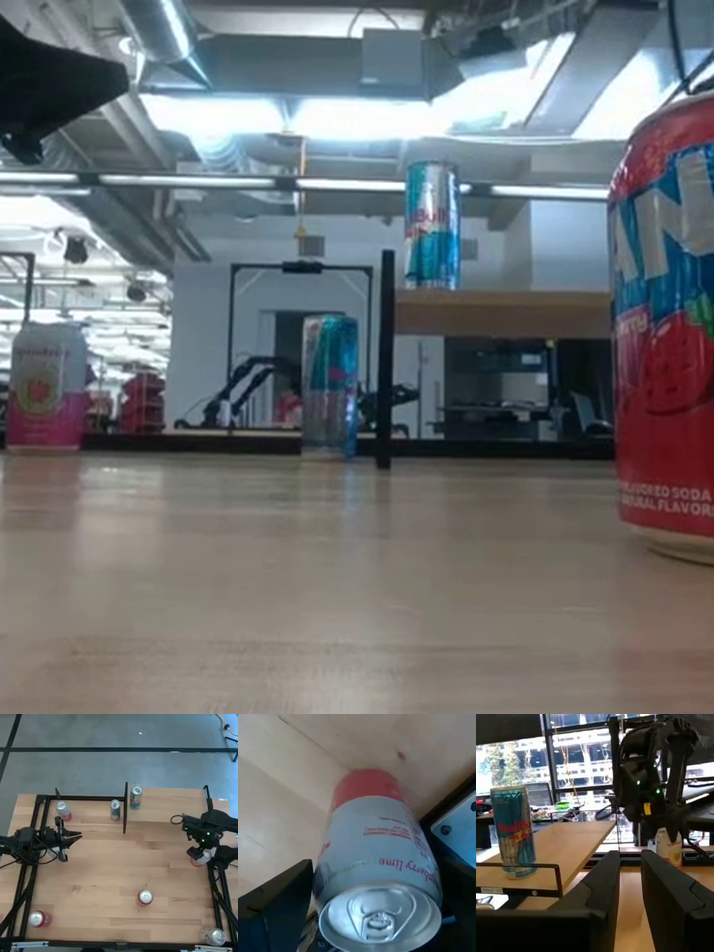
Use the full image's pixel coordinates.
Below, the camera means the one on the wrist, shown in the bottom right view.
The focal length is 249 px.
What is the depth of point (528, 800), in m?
0.371
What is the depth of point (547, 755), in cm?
335.0
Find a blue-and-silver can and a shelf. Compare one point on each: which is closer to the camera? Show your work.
Blue-and-silver can: at (513, 833), depth ~ 35.3 cm
Shelf: at (549, 849), depth ~ 49.4 cm
Compare the depths: 35.3 < 49.4
Closer: blue-and-silver can
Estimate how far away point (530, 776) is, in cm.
344.1
